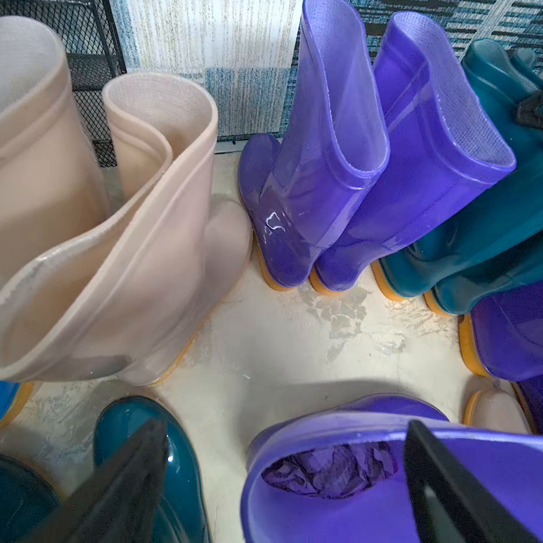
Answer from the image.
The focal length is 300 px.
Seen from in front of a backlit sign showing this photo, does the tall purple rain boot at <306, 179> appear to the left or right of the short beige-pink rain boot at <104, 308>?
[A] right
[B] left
A
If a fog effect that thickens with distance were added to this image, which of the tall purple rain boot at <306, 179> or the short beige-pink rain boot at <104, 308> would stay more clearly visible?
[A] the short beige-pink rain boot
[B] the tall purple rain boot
A
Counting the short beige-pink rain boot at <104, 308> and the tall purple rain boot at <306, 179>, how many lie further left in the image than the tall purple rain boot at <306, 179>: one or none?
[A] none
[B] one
B
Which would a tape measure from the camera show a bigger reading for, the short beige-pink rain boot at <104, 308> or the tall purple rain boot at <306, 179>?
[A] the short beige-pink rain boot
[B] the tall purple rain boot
B
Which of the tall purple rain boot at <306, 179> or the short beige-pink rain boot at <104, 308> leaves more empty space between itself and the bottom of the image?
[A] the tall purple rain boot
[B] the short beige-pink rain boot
A
